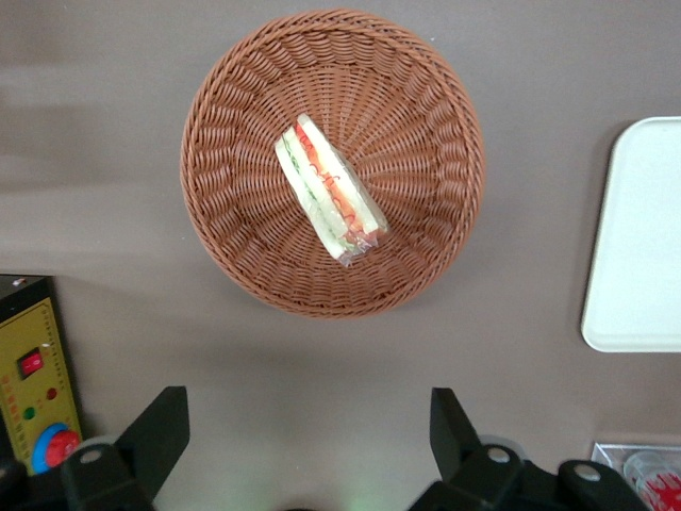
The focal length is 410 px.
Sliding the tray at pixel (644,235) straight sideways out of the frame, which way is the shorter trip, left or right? right
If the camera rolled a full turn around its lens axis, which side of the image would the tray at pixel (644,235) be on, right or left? right
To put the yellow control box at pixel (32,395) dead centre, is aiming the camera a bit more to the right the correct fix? no
